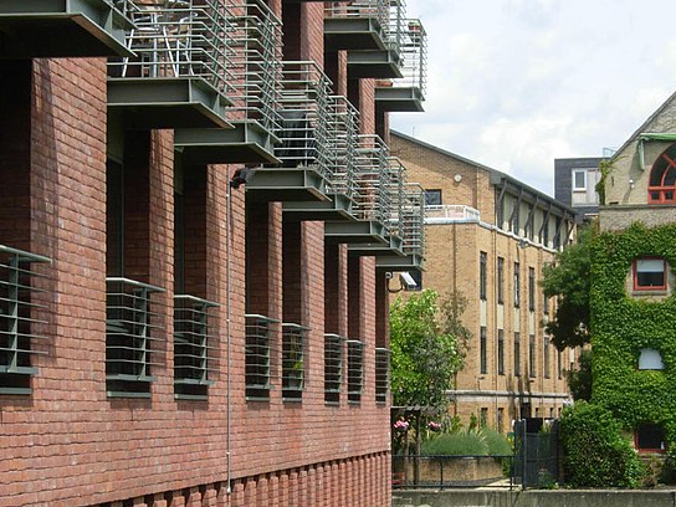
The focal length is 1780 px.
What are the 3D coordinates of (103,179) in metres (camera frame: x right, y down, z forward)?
(-2.03, -0.64, 15.54)

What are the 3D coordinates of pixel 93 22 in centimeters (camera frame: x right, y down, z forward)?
(-169, -159, 1238)

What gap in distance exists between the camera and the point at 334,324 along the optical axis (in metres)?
29.3

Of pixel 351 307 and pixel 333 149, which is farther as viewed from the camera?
pixel 351 307

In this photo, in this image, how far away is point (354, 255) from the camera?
102 ft

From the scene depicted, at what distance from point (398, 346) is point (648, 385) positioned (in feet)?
31.2

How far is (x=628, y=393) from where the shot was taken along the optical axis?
64.1 meters

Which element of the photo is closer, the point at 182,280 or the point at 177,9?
the point at 177,9

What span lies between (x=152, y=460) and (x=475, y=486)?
160ft

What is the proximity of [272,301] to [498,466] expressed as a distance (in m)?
46.3

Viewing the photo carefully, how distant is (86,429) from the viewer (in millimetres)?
14869

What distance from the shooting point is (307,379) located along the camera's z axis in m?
25.7

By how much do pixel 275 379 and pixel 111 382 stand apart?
22.5ft

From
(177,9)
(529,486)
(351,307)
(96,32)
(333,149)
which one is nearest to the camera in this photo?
(96,32)

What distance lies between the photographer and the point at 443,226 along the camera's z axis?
79.4 meters

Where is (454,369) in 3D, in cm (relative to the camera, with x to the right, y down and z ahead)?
(449, 449, 6874)

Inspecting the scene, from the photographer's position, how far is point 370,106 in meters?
32.6

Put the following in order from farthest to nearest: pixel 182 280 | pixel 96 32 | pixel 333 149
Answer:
1. pixel 333 149
2. pixel 182 280
3. pixel 96 32

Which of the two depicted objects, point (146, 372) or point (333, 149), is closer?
point (146, 372)

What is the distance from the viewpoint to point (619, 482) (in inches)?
2487

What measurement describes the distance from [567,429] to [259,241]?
4239cm

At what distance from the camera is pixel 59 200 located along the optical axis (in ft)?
46.9

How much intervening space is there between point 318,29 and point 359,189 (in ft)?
8.73
